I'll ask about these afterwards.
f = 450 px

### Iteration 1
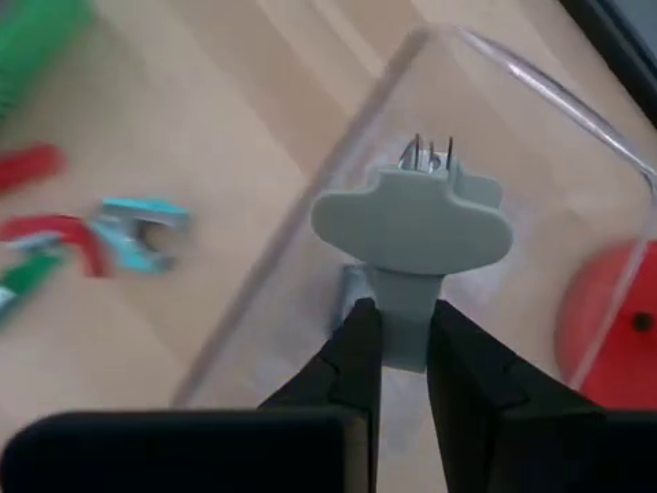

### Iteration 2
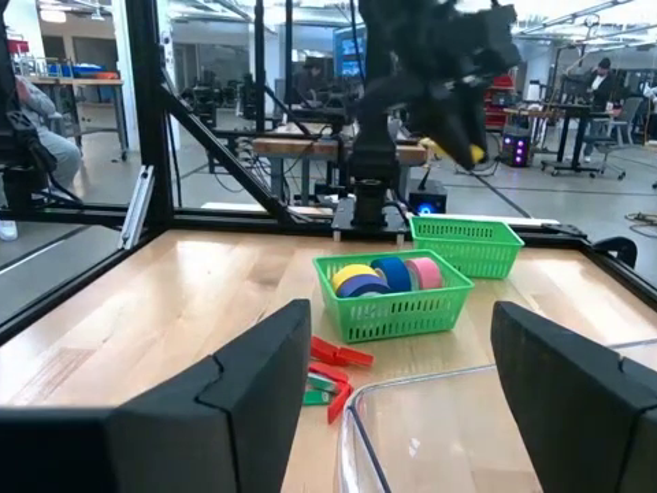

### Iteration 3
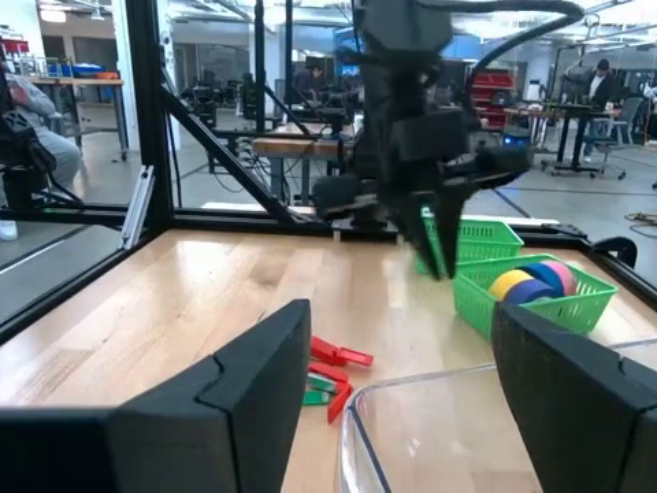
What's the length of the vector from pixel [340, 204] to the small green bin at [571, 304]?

26.8 cm

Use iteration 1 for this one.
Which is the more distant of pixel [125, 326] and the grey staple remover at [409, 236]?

Pixel [125, 326]

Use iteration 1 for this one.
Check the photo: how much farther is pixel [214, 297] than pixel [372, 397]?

23.0 cm

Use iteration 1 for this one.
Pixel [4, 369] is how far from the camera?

28.0 cm

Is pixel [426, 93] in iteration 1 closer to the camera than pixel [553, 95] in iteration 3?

Yes

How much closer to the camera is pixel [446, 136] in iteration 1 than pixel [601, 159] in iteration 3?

440.8 cm

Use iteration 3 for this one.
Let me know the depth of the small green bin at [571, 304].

43.1 cm

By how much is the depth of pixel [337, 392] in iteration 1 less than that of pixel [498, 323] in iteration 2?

3.7 cm

